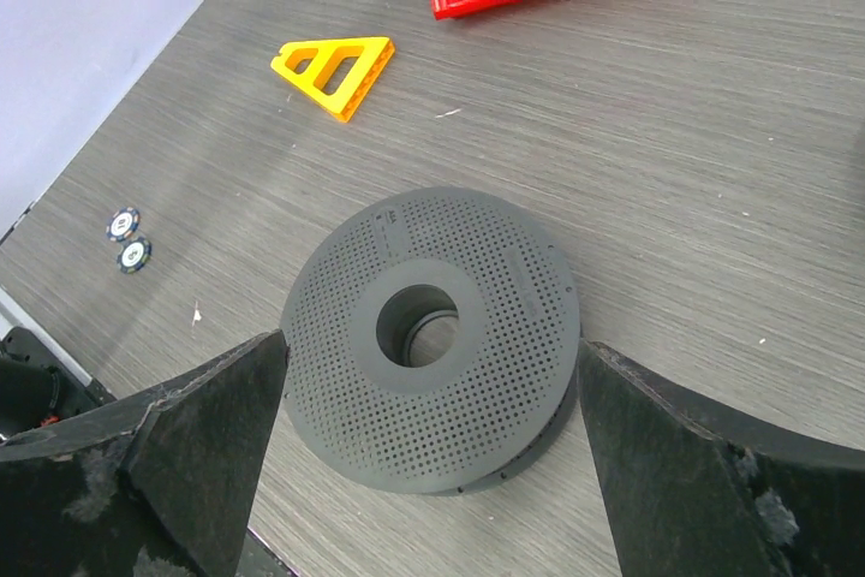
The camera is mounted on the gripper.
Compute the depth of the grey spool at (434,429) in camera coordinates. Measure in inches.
about 11.7 inches
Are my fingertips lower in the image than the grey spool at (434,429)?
no
